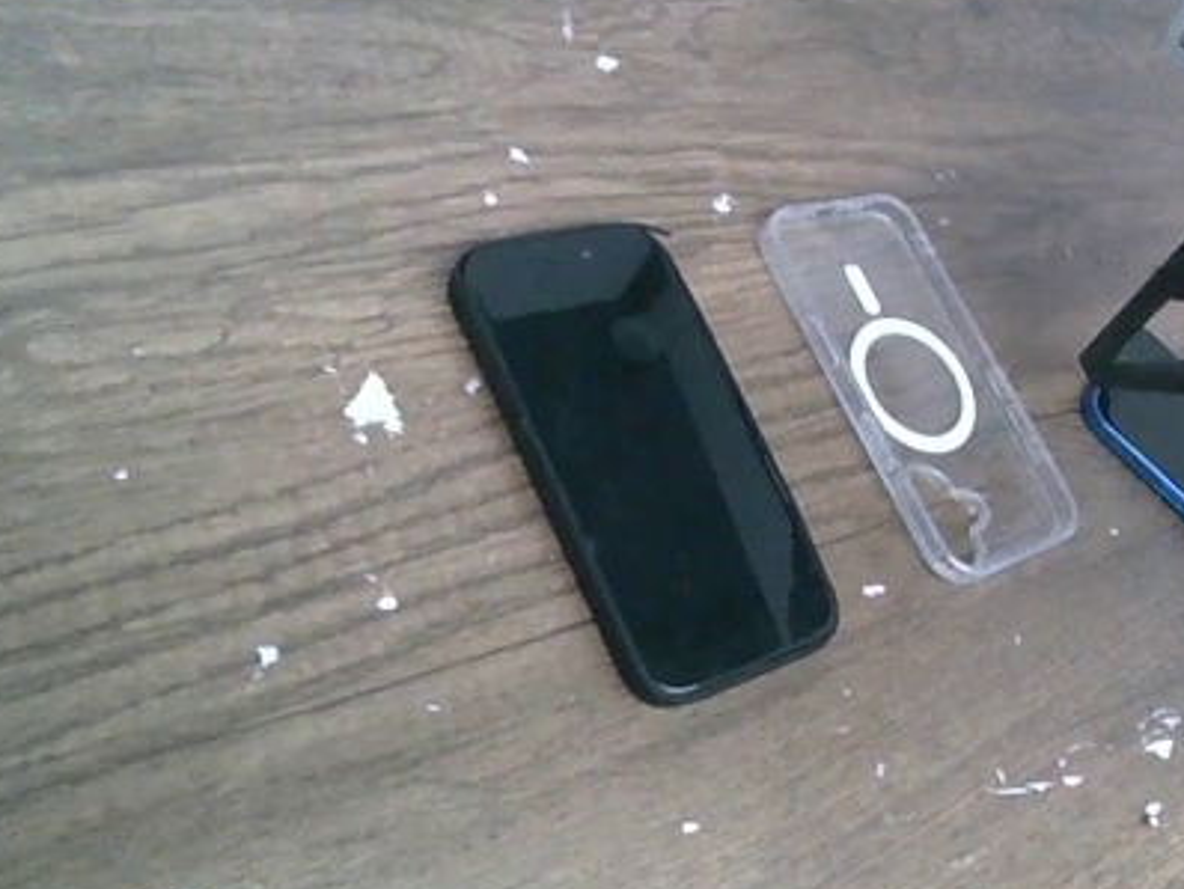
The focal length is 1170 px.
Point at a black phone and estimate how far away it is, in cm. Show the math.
Position in the image: (644, 462)
Edges: (542, 231), (749, 679)
Size in pixels = √((749 − 542)² + (679 − 231)²) = 494 px
Physical size ≈ 15.4 cm
Distance from the camera = focal length × physical size / size in pixels = 1170 × 15.4 / 494 = 36.5 cm
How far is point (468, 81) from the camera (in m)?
0.387
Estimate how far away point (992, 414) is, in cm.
45.0
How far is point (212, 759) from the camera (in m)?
0.271
